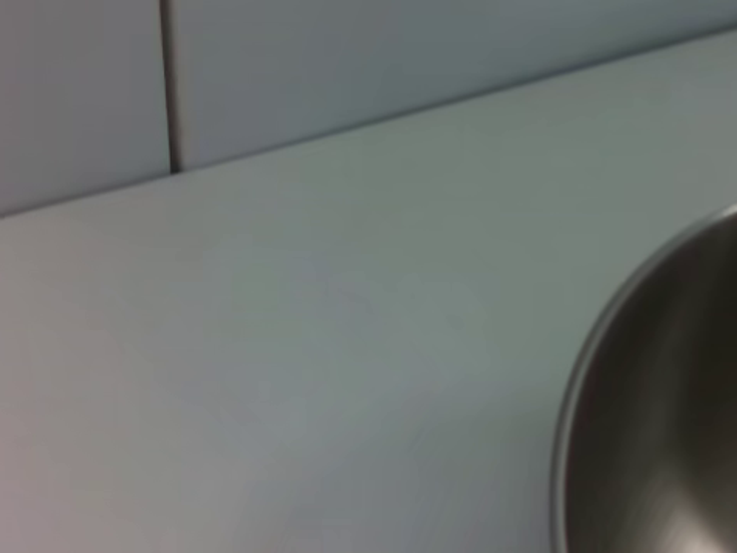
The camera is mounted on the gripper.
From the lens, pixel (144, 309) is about 31.5 centimetres away.
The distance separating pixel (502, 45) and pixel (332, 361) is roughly 17.3 centimetres.
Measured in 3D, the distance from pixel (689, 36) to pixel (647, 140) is 9.6 centimetres.
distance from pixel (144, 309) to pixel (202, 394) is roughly 4.0 centimetres
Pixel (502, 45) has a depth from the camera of 40.2 centimetres.
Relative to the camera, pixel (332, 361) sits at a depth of 30.8 centimetres.
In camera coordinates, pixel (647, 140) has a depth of 40.7 centimetres.
